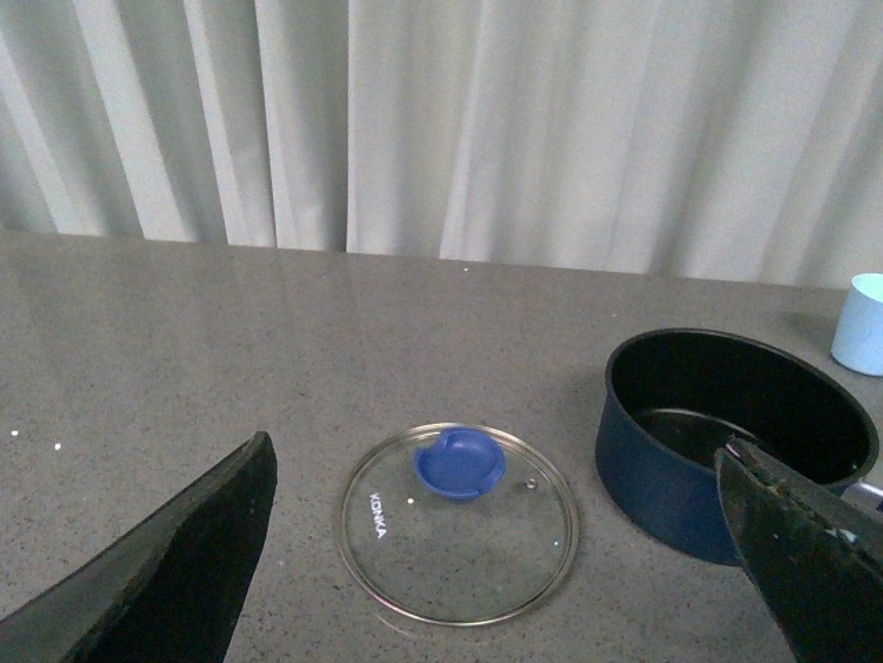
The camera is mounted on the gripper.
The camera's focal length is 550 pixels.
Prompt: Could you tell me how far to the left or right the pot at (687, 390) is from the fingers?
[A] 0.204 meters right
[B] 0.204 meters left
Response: [A] 0.204 meters right

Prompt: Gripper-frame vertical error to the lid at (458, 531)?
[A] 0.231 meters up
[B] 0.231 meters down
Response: [B] 0.231 meters down

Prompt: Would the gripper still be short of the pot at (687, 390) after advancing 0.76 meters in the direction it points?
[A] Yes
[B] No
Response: [B] No

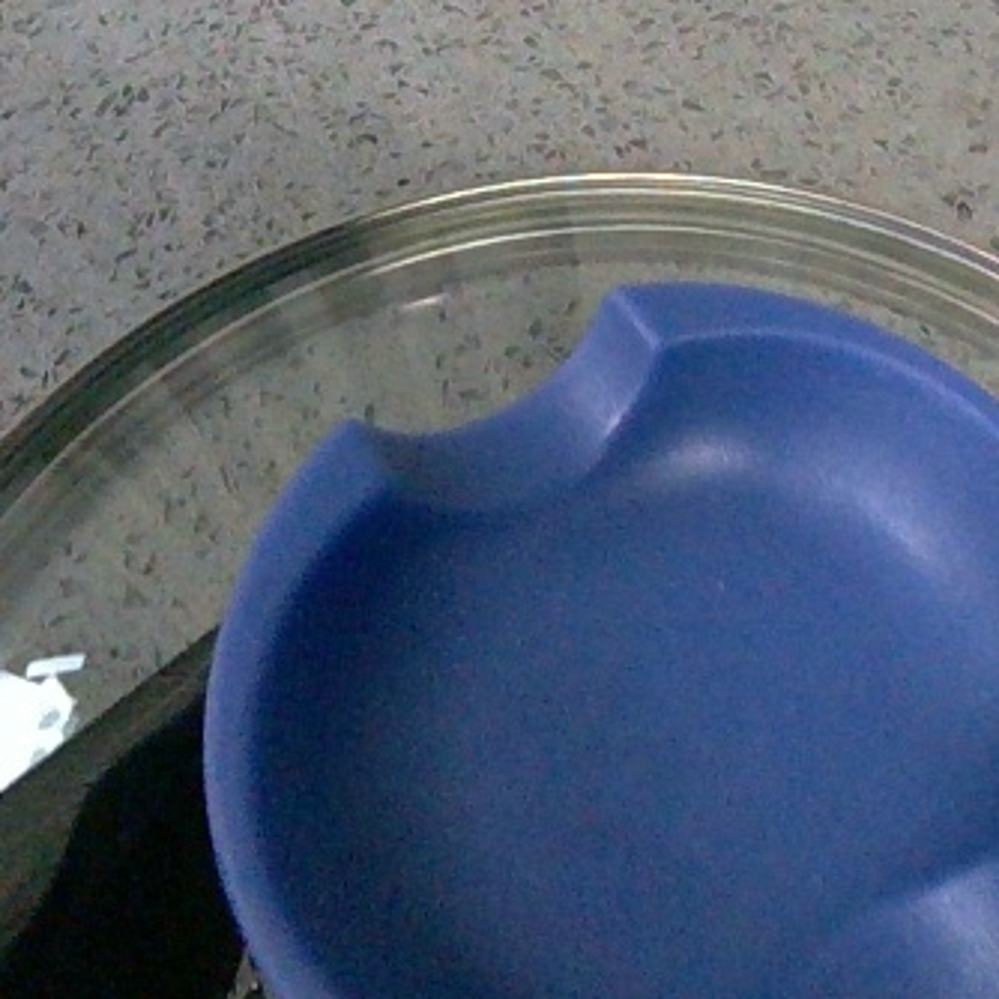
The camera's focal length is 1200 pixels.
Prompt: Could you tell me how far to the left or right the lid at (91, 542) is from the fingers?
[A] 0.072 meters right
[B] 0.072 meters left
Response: [B] 0.072 meters left

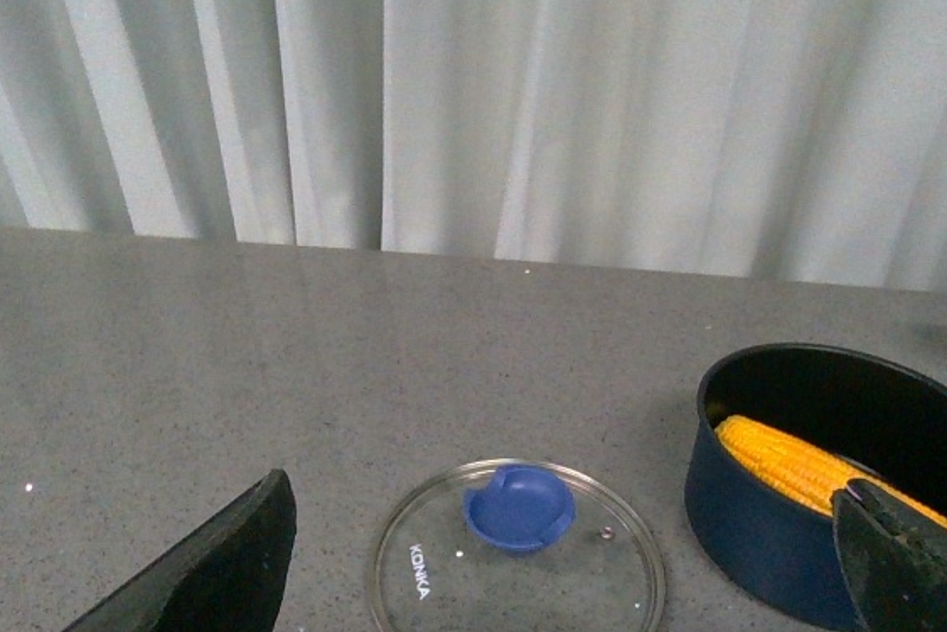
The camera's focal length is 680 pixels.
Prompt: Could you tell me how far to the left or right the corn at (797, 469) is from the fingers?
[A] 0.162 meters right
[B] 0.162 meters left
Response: [A] 0.162 meters right

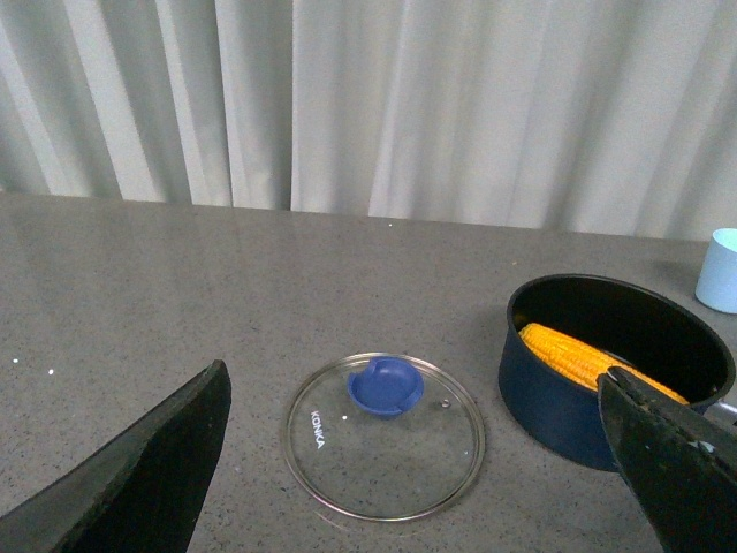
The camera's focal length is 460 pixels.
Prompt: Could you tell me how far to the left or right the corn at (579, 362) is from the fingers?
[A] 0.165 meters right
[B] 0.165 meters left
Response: [A] 0.165 meters right

